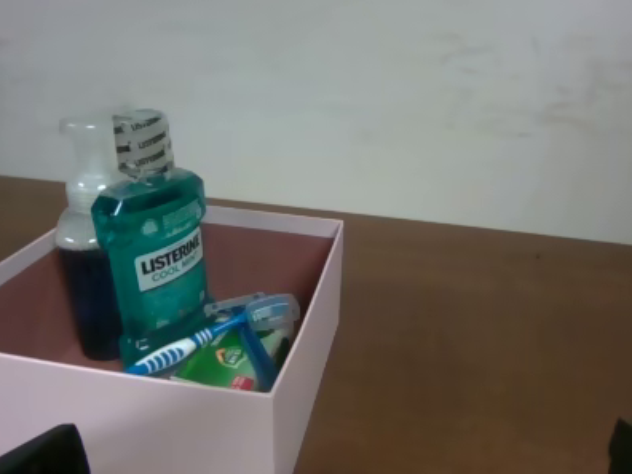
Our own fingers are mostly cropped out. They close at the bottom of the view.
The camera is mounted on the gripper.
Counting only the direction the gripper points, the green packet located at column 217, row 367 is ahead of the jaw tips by 20.8 centimetres.
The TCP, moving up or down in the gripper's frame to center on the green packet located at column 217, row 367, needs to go 13.2 centimetres down.
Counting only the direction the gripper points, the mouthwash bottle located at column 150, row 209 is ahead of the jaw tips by 22.4 centimetres.
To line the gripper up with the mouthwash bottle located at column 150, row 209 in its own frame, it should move 11.3 centimetres left and 2.9 centimetres down.
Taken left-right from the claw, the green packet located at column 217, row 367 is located 7.9 centimetres left.
